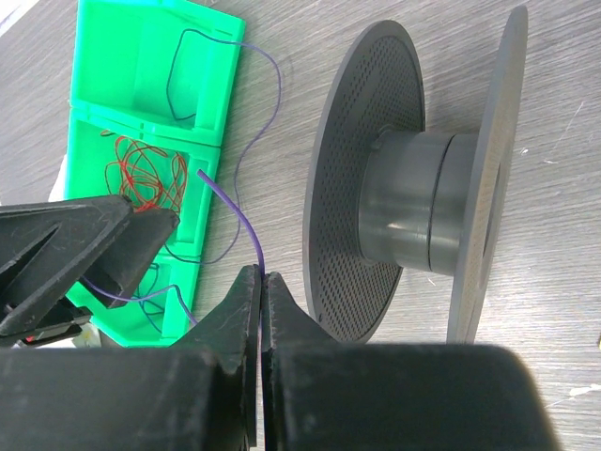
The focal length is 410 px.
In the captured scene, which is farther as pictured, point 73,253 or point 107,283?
point 107,283

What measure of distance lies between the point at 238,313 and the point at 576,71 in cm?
30.2

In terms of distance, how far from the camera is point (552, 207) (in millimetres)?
303

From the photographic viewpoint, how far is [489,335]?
33.5 cm

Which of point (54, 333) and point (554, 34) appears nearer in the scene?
point (54, 333)

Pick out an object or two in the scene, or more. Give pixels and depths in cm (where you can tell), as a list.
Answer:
- thin purple cable (247, 223)
- green compartment tray (150, 123): 37.8 cm
- red wire coil (150, 169)
- black perforated two-flanged spool (413, 188): 21.2 cm

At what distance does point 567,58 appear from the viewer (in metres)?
0.288

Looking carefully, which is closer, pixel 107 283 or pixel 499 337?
pixel 107 283

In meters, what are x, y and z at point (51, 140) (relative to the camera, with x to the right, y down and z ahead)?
(-0.383, -0.131, 0.595)

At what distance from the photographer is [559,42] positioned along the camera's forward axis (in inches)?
11.40

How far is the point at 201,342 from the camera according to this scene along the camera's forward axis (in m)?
0.080

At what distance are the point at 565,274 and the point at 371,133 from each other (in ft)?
0.631

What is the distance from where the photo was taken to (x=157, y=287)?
0.506 metres

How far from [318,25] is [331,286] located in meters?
0.267

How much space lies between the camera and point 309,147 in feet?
1.274

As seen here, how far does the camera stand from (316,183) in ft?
0.576

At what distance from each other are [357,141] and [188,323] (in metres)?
0.343

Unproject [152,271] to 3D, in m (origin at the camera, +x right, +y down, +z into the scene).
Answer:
(-0.190, 0.058, 0.507)
